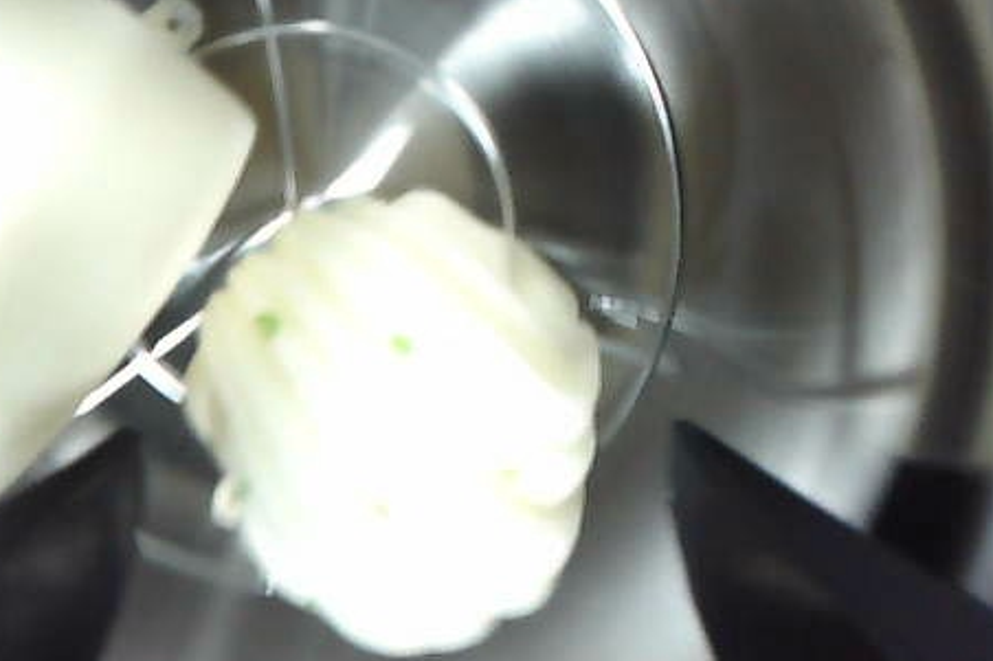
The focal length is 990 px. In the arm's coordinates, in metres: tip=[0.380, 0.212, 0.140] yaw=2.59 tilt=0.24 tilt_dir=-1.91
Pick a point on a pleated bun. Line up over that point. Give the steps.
Pleated bun: pixel (403, 411)
Where the gripper would land: (414, 458)
Offset right in the picture ≈ -0.001 m
Offset up in the picture ≈ 0.009 m
Picture right, in the arm's axes = (cos(yaw), sin(yaw)) = (cos(2.59), sin(2.59)) = (-0.852, 0.524)
Picture up, in the arm's axes = (-sin(yaw), cos(yaw)) = (-0.524, -0.852)
Move = offset right × picture right + offset up × picture up = -0.001 × (-0.852, 0.524) + 0.009 × (-0.524, -0.852) = (-0.004, -0.008) m
New position = tip + move = (0.380, 0.212) + (-0.004, -0.008) = (0.376, 0.204) m
Distance to move = √((-0.004)² + (-0.008)²) = 0.009 m
Lined up before the move (within 0.02 m)? 0.009 < 0.02, so yes
